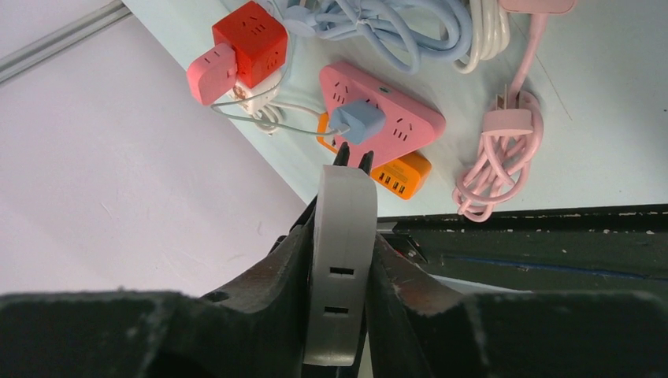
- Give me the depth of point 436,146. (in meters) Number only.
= 0.392
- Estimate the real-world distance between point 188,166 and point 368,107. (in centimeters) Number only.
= 62.9
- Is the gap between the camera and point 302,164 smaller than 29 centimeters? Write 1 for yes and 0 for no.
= 0
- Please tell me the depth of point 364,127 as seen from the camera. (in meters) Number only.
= 0.335
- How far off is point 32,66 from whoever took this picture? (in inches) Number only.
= 28.5
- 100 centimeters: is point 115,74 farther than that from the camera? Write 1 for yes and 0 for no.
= 0
